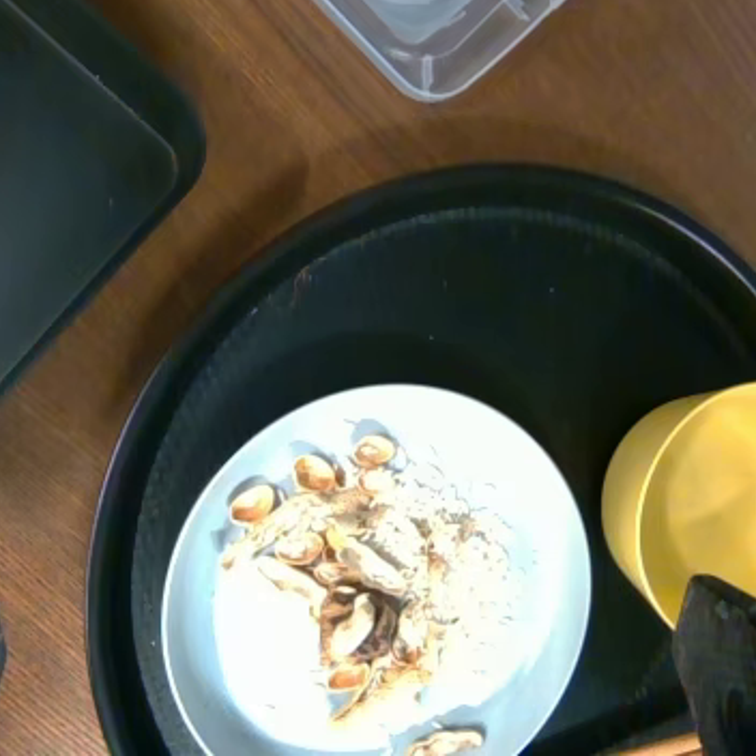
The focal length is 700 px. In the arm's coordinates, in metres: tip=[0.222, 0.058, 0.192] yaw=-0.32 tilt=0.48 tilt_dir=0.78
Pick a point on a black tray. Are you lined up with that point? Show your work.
Black tray: pixel (512, 284)
Going straight down, the gripper lands at: (230, 437)
Error right in the image ≈ 0.127 m
Error up in the image ≈ 0.067 m
Image right, in the arm's axes = (cos(yaw), sin(yaw)) = (cos(-0.32), sin(-0.32)) = (0.949, -0.315)
Image up, in the arm's axes = (-sin(yaw), cos(yaw)) = (0.315, 0.949)
Move = error right · image right + error up · image up = 0.127 · (0.949, -0.315) + 0.067 · (0.315, 0.949) = (0.142, 0.024) m
New position = tip + move = (0.222, 0.058) + (0.142, 0.024) = (0.364, 0.082) m
Distance to move = √(0.142² + 0.024²) = 0.144 m
Lined up (within 0.02 m)? 0.144 ≥ 0.02, so no
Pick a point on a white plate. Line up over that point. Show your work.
White plate: pixel (230, 651)
Going straight down, the gripper lands at: (230, 437)
Error right in the image ≈ 0.001 m
Error up in the image ≈ -0.091 m
Image right, in the arm's axes = (cos(yaw), sin(yaw)) = (cos(-0.32), sin(-0.32)) = (0.949, -0.315)
Image up, in the arm's axes = (-sin(yaw), cos(yaw)) = (0.315, 0.949)
Move = error right · image right + error up · image up = 0.001 · (0.949, -0.315) + (-0.091) · (0.315, 0.949) = (-0.028, -0.087) m
New position = tip + move = (0.222, 0.058) + (-0.028, -0.087) = (0.194, -0.029) m
Distance to move = √((-0.028)² + (-0.087)²) = 0.091 m
Already lined up (within 0.02 m)? 0.091 ≥ 0.02, so no
